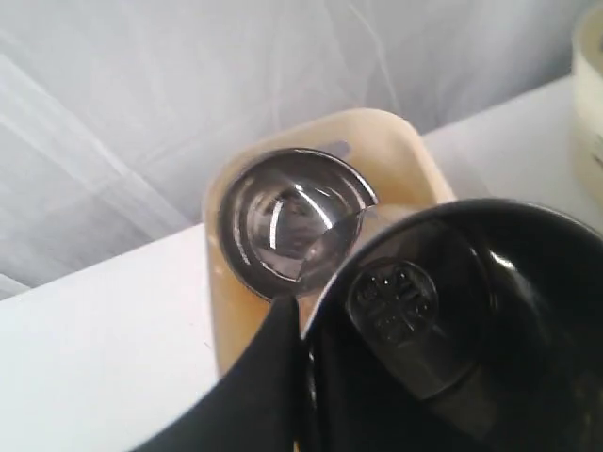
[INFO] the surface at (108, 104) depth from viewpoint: 0.478 m
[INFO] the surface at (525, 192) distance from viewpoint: 0.455 m
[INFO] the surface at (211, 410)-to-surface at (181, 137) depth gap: 0.460 m
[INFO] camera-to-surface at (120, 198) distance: 0.582 m
